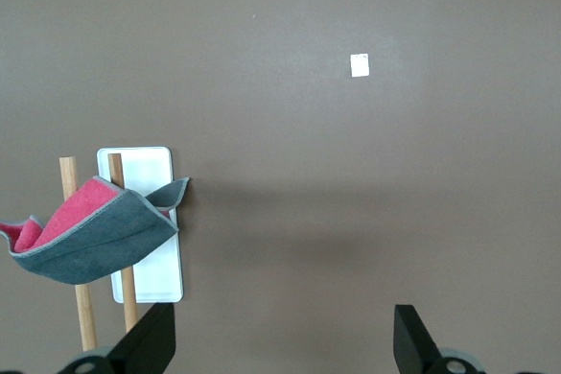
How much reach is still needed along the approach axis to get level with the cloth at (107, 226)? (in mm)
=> about 249 mm
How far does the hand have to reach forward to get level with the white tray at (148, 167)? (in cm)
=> about 38.6 cm
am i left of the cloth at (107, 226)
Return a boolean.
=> false
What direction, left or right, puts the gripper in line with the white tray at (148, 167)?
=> left
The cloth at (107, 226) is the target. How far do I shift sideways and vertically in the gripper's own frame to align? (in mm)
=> left: 217 mm; down: 22 mm
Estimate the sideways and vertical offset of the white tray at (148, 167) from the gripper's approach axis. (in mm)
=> left: 229 mm; up: 34 mm
